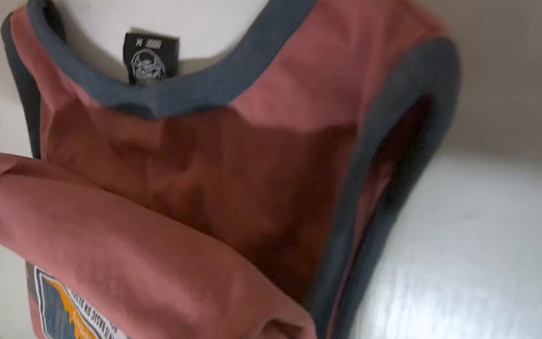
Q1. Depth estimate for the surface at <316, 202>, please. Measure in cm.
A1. 14.4 cm.

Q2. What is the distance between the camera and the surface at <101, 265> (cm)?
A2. 13.8 cm.

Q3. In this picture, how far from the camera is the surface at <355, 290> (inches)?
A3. 5.5 in.

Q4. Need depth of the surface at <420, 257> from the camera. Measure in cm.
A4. 13.5 cm.

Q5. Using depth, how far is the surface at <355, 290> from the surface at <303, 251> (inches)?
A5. 0.9 in.

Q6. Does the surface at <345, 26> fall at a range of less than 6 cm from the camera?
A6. Nope.

